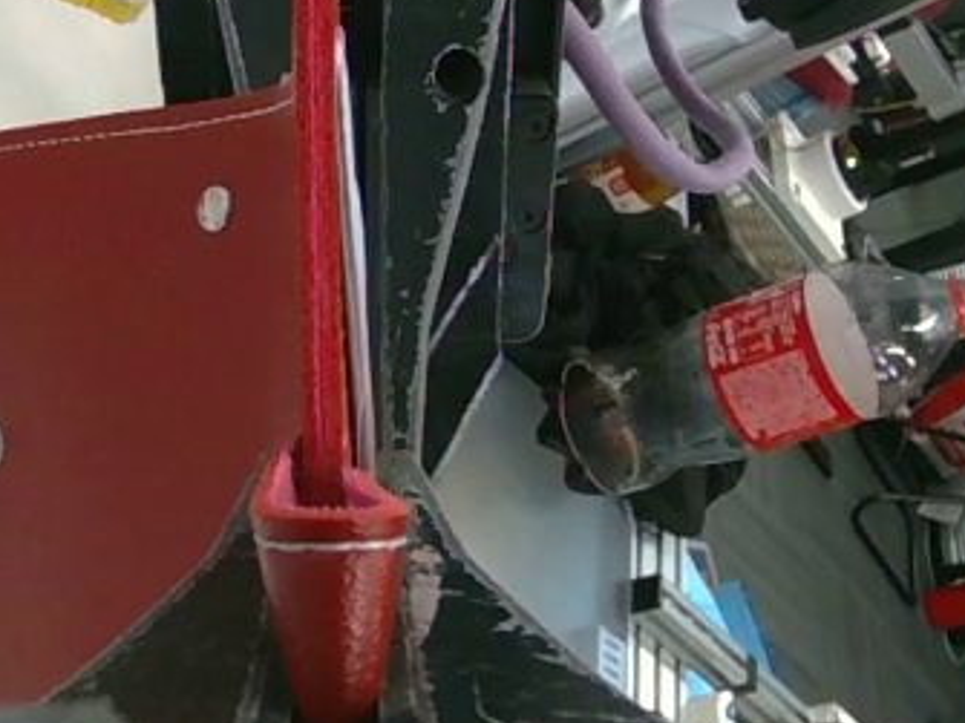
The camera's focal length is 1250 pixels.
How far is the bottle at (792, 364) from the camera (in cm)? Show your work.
Actual size ≈ 10.0 cm
Edges: (771, 288), (813, 435)
Size in pixels = √((813 - 771)² + (435 - 288)²) = 153 px
Depth = focal length · actual size / size in pixels = 1250 · 10.0 / 153 = 81.7 cm
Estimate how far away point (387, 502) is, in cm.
10.8
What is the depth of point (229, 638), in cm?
8.7
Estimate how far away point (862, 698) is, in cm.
350.9
